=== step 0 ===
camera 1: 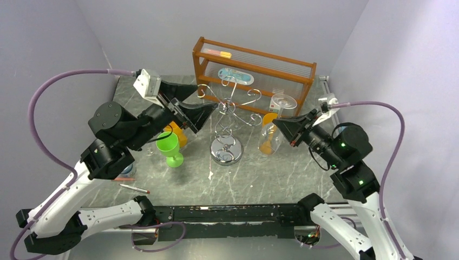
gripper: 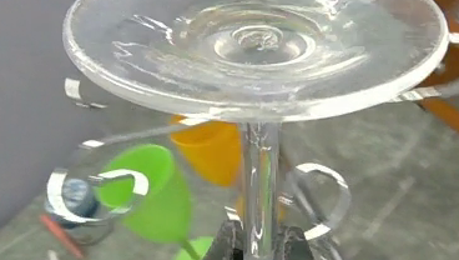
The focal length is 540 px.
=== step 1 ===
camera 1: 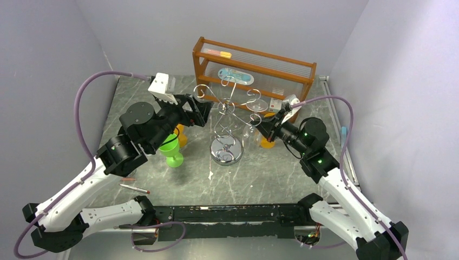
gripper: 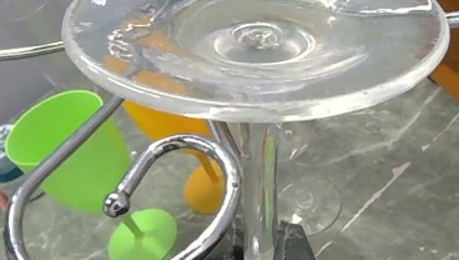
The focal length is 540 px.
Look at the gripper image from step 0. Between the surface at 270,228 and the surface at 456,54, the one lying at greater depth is the surface at 456,54.
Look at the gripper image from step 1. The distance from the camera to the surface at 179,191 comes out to 59.0 centimetres.
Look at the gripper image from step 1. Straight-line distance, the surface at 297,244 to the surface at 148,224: 45.5 centimetres.
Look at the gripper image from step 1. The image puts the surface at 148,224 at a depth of 56.0 centimetres.
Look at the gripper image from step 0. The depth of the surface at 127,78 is 10.5 centimetres.
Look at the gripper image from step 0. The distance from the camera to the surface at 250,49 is 12.1 centimetres.
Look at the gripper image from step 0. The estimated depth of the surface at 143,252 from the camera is 71.3 centimetres.
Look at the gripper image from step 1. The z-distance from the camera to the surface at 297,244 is 12.0 centimetres.
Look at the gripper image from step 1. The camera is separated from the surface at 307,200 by 52.4 centimetres.
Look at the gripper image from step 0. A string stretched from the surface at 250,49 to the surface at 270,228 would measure 4.5 centimetres.
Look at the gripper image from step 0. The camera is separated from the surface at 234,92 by 10.2 centimetres.
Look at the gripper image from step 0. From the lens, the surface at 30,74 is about 85.2 centimetres away.
